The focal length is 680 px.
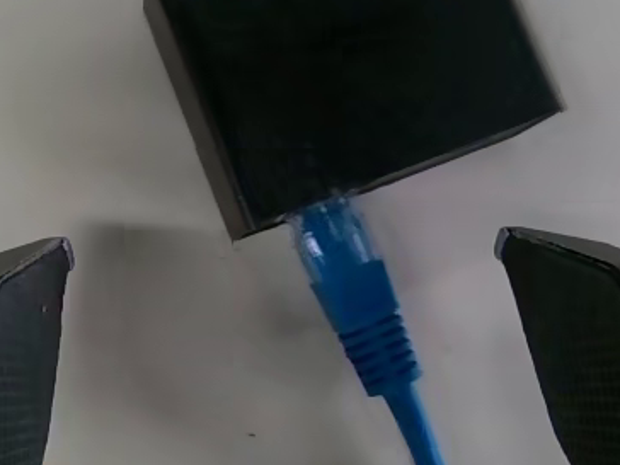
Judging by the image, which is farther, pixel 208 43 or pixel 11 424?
pixel 208 43

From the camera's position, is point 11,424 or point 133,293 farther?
point 133,293

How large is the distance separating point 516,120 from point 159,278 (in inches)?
2.45

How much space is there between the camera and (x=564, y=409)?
9.0 cm

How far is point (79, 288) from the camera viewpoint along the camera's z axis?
106mm

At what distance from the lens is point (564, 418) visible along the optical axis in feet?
0.295

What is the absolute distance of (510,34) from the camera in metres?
0.111

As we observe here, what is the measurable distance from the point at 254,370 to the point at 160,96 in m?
0.050

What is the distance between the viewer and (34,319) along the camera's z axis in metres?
0.080

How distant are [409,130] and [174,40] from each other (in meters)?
0.038

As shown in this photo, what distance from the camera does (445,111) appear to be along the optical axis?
10.6 centimetres

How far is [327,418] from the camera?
11.3 centimetres

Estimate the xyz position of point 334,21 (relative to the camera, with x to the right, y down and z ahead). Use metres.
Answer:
(0.004, -0.032, 0.104)

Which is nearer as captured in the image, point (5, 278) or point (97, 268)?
point (5, 278)

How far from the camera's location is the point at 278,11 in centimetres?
10.2

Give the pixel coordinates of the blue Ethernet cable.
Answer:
[380, 332]

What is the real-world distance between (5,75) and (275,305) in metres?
0.060

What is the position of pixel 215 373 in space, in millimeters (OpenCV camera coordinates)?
(-16, 23, 110)
